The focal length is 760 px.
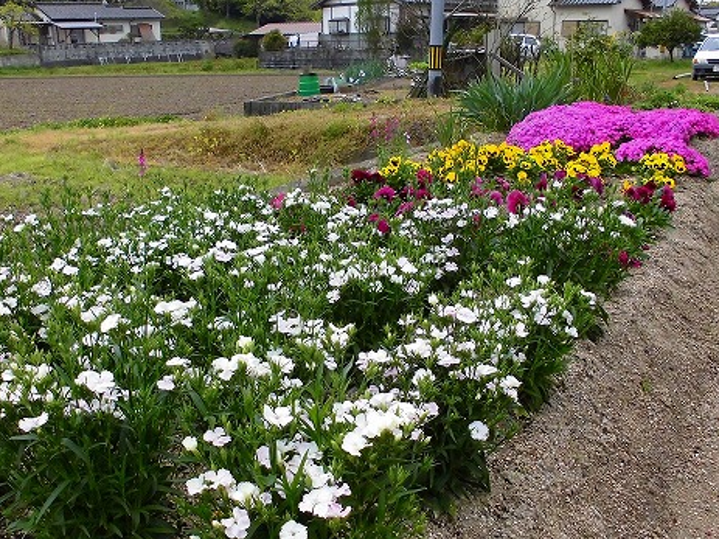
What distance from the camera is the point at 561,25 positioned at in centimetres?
3782

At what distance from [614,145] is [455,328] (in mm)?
5106

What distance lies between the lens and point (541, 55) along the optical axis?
11.0 meters

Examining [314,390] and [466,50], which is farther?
[466,50]

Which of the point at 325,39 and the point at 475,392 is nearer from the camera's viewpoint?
the point at 475,392

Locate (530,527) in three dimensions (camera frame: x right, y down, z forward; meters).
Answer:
(0.55, 0.82, 2.42)

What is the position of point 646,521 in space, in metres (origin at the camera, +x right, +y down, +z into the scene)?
(1.03, 0.90, 2.73)

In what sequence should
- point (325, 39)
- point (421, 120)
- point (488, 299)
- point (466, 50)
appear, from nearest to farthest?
point (488, 299), point (421, 120), point (466, 50), point (325, 39)

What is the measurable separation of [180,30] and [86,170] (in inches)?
2176

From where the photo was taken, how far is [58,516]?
1.80 meters

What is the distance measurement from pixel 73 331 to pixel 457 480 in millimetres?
1270

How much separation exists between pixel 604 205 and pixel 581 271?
0.60 m

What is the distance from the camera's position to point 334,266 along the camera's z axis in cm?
303

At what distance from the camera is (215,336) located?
2465mm

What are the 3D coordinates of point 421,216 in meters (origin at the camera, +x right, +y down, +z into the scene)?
(0.31, -0.26, 3.81)

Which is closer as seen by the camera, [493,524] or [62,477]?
[62,477]

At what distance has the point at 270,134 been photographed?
35.6 ft

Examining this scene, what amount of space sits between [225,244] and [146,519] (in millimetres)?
1508

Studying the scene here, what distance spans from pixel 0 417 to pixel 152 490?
0.42 m

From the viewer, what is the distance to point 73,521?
5.92 feet

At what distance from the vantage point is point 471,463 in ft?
7.64

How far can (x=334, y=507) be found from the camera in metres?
1.56

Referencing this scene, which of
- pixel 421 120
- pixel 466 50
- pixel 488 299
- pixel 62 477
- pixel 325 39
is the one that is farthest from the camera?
pixel 325 39
